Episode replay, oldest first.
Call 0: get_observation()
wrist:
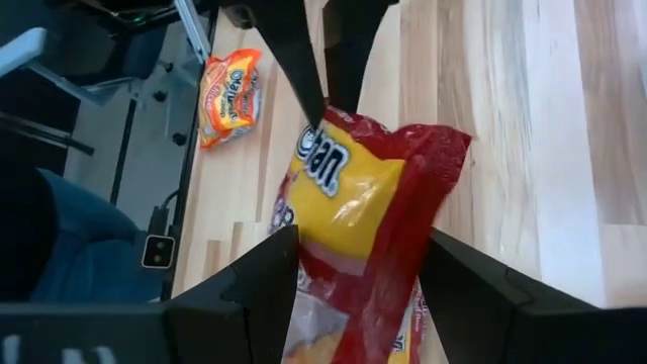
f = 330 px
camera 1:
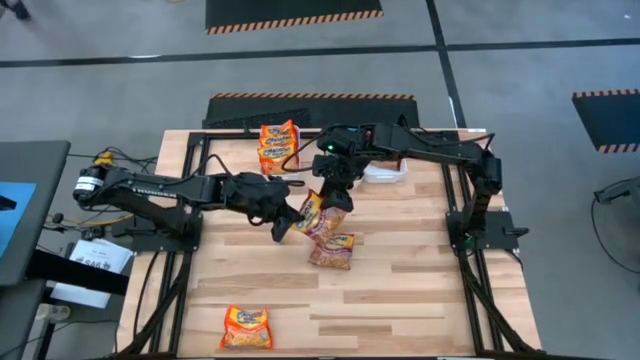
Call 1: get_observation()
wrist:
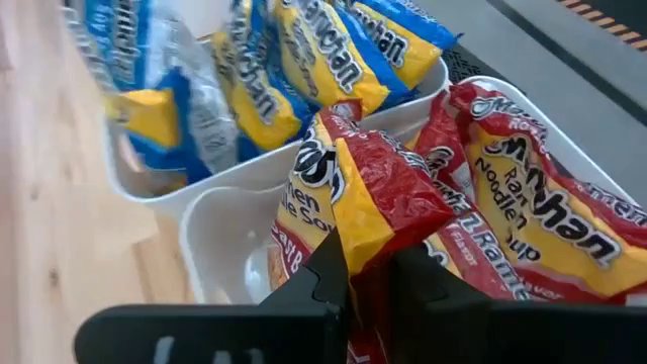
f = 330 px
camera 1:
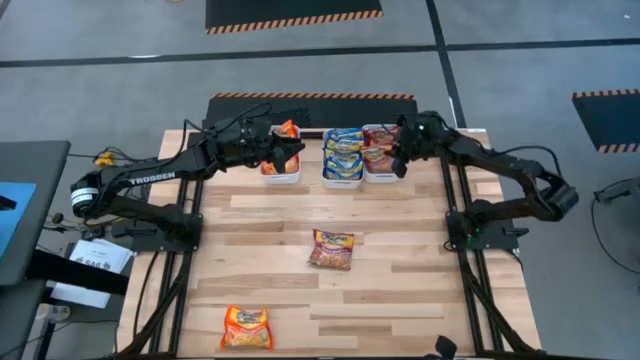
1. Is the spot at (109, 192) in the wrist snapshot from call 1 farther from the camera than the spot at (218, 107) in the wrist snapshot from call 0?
no
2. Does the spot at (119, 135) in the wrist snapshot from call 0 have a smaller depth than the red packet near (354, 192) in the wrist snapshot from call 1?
no
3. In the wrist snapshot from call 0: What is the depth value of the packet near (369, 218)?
9.1 centimetres
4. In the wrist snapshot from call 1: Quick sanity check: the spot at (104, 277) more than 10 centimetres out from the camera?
yes
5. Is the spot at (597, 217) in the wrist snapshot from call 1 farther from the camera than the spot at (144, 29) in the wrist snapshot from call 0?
no
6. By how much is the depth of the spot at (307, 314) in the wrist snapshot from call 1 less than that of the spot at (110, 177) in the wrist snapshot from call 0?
198.6 centimetres
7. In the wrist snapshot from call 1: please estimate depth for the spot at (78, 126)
28.5 centimetres
